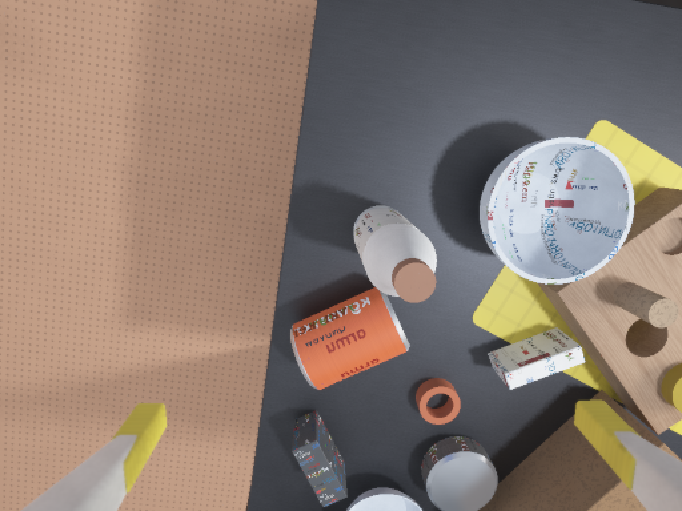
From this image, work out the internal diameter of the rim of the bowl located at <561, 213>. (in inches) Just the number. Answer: 5.2
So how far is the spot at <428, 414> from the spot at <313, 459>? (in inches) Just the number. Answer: 5.6
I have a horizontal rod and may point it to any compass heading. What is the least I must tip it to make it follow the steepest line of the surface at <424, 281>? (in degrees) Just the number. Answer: 0
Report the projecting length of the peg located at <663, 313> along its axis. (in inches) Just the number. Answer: 2.0
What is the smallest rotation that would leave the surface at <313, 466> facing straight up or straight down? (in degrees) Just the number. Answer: 0
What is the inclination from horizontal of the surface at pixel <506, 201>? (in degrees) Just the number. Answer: 1
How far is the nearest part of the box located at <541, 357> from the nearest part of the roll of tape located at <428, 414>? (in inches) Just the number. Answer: 2.1
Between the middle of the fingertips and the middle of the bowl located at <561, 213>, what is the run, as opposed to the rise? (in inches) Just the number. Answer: 8.6
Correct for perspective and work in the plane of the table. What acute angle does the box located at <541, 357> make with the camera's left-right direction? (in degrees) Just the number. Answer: 21
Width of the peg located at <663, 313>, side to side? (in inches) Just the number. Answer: 1.1
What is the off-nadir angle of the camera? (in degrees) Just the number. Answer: 15
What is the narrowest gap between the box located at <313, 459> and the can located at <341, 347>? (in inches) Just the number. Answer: 2.2
